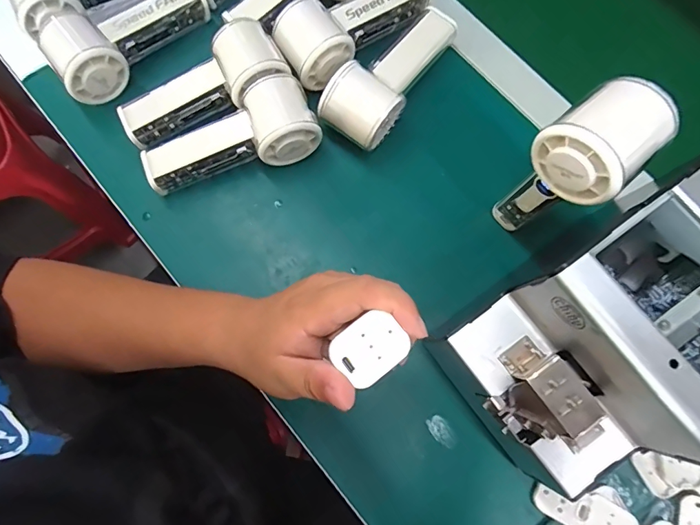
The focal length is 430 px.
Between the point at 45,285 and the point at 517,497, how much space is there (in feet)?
1.30

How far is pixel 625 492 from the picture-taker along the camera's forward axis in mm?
356

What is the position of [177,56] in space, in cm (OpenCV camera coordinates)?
(-17.6, -20.8, 42.8)

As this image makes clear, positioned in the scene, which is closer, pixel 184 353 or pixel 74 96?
pixel 184 353

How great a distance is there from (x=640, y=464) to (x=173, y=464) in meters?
0.36

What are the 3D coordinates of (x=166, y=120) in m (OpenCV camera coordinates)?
(-0.170, -0.131, 0.387)

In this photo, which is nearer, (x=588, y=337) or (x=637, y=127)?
(x=637, y=127)

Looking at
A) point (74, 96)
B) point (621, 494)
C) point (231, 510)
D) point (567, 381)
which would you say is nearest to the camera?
point (567, 381)

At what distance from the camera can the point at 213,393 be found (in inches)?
13.54

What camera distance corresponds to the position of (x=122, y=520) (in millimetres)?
227

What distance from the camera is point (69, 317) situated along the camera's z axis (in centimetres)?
29.2

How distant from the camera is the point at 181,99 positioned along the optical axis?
14.90 inches

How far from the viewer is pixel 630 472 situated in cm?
36.1

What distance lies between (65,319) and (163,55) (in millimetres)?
278

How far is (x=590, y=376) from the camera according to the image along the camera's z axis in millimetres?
293

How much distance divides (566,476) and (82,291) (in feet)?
1.15

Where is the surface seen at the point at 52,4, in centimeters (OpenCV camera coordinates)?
(-26.7, -23.0, 36.8)

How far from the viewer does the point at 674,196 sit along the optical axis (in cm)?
25.7

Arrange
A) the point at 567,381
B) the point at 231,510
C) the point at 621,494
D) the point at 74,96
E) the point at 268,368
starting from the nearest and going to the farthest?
the point at 268,368
the point at 567,381
the point at 231,510
the point at 621,494
the point at 74,96

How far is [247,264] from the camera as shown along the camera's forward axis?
15.60 inches

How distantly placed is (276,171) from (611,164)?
25.4cm

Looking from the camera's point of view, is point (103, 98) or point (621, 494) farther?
point (103, 98)

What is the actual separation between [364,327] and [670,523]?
31.3cm
